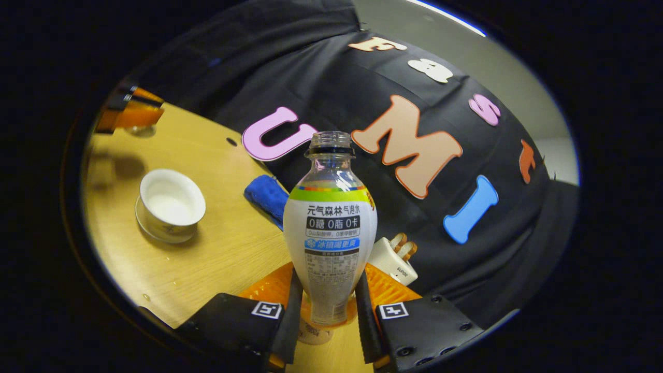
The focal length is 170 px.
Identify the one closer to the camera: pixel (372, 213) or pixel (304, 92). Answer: The nearer to the camera, of pixel (372, 213) and pixel (304, 92), is pixel (372, 213).
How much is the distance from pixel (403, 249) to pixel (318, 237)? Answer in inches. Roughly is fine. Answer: From pixel (403, 249) to pixel (318, 237) it is 15 inches.
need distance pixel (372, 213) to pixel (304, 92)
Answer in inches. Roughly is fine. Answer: The distance of pixel (372, 213) from pixel (304, 92) is about 32 inches.
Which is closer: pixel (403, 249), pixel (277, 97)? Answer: Comparing pixel (403, 249) with pixel (277, 97), the nearer to the camera is pixel (403, 249).
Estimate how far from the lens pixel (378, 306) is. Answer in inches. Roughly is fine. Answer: Looking through the camera, pixel (378, 306) is about 3 inches away.
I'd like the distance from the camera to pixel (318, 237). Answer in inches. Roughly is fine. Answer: Pixel (318, 237) has a depth from the camera of 3 inches.
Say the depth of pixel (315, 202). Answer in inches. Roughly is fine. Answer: Pixel (315, 202) sits 3 inches from the camera.
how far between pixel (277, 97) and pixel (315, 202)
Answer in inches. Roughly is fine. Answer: The distance separating pixel (277, 97) and pixel (315, 202) is roughly 33 inches.
